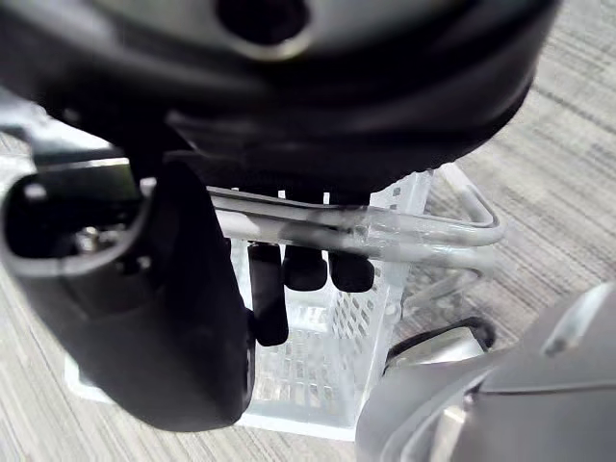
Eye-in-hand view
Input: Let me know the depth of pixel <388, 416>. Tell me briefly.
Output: Close to 7.0 inches.
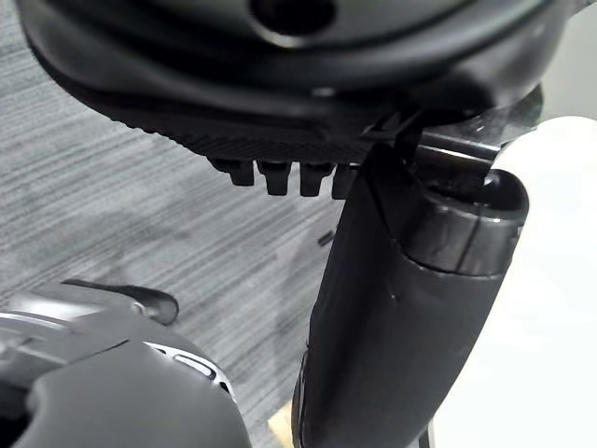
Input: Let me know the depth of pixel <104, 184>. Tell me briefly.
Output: Close to 21.5 inches.
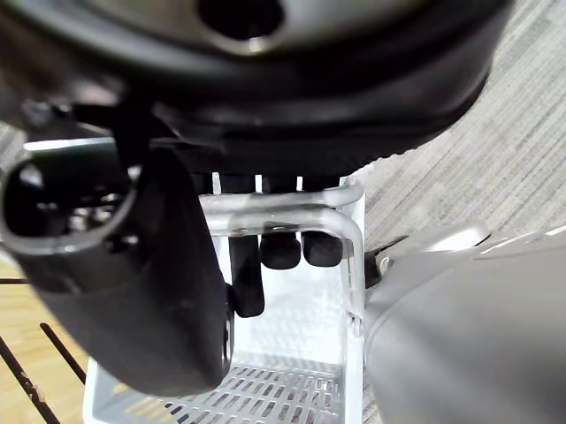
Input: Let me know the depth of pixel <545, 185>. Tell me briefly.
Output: Close to 22.0 inches.
